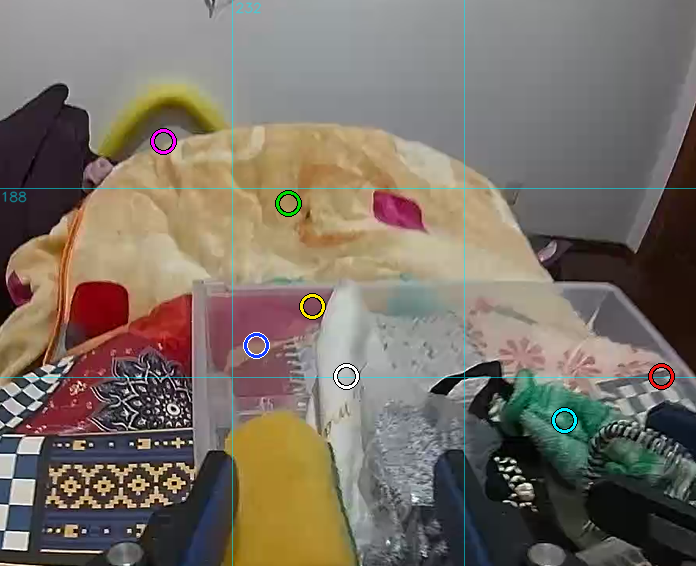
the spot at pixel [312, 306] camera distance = 23.2 centimeters
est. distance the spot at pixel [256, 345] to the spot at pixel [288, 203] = 47.5 centimeters
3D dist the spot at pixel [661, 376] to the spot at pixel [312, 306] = 20.5 centimeters
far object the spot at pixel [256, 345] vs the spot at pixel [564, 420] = the spot at pixel [256, 345]
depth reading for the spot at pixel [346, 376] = 18.9 centimeters
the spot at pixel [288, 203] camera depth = 68.9 centimeters
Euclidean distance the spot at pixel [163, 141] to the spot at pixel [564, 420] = 144.2 centimeters
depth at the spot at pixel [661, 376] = 23.6 centimeters
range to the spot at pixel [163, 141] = 137.1 centimeters
